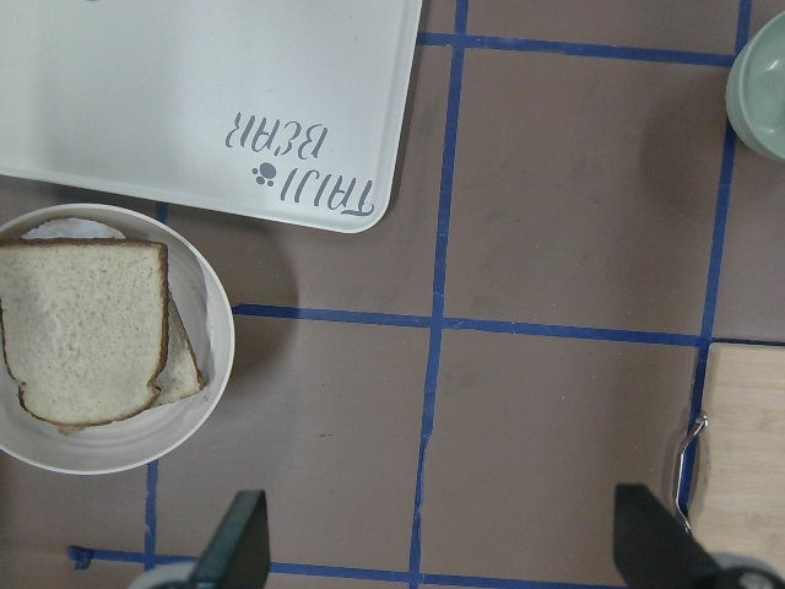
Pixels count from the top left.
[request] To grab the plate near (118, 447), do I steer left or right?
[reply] Left
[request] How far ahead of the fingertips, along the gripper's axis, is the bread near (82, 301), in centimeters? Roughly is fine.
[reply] 26cm
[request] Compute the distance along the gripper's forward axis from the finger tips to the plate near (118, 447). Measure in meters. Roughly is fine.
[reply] 0.32m
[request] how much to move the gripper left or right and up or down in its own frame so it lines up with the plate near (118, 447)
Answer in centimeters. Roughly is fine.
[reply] 25cm to the left, 11cm down
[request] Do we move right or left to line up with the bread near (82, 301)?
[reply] Left
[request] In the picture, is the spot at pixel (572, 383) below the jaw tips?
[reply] No
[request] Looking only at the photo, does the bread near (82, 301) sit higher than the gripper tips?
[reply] Yes
